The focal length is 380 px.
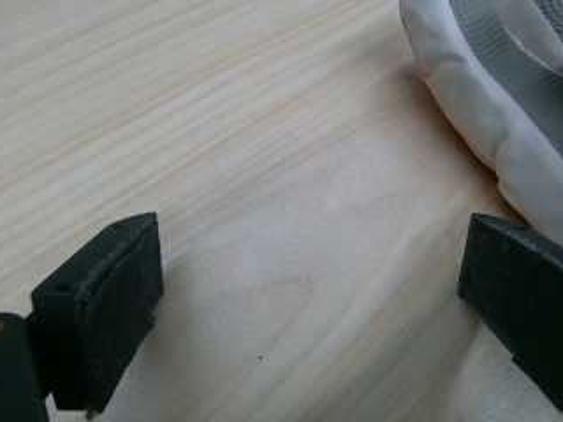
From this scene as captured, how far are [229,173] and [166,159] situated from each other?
2.2cm

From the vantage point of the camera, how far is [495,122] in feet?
0.304

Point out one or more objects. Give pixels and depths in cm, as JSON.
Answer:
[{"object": "grey-palmed glove", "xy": [539, 113], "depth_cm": 9.0}]

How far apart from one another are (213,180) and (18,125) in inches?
2.87

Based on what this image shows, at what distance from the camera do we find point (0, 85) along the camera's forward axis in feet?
0.456

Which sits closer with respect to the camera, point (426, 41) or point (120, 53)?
point (426, 41)

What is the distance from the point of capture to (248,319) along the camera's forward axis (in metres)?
0.099

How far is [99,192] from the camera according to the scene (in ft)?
0.387

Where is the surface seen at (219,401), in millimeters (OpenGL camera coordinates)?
(-15, -46, -91)

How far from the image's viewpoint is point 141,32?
153mm

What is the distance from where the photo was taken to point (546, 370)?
0.069 metres

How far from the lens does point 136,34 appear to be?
0.152 metres

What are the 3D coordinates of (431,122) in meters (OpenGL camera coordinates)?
(0.052, 0.031, -0.132)

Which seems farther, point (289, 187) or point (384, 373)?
point (289, 187)

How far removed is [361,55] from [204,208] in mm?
86

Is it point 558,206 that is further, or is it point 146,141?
point 146,141

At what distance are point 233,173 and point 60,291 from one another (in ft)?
0.226

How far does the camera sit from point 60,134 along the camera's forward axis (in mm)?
128
